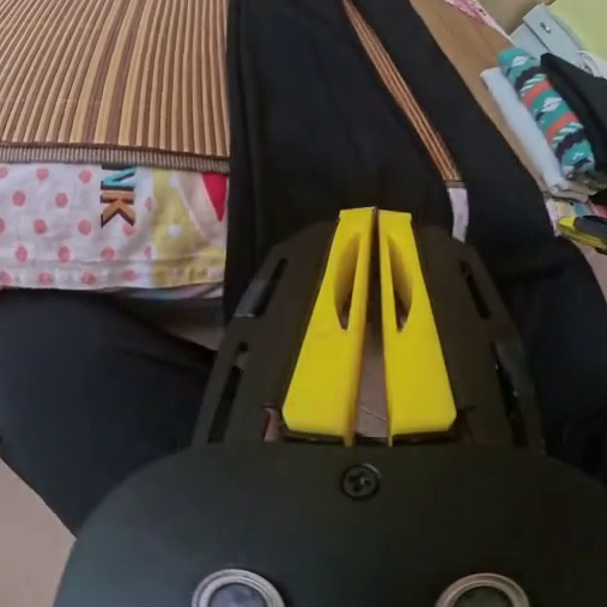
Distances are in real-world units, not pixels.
Report the point-to-point distance between pixel (141,74) and pixel (230,138). Roughly 133 mm
How far from the camera would you say pixel (492,76) is? Roughly 707 mm
How far away from the viewer does pixel (141,74) sit? Roughly 305 mm
Estimate the distance between the camera and pixel (230,138). Roughly 336 mm
I'd like the distance from the camera to pixel (83,278). Roughly 290 mm
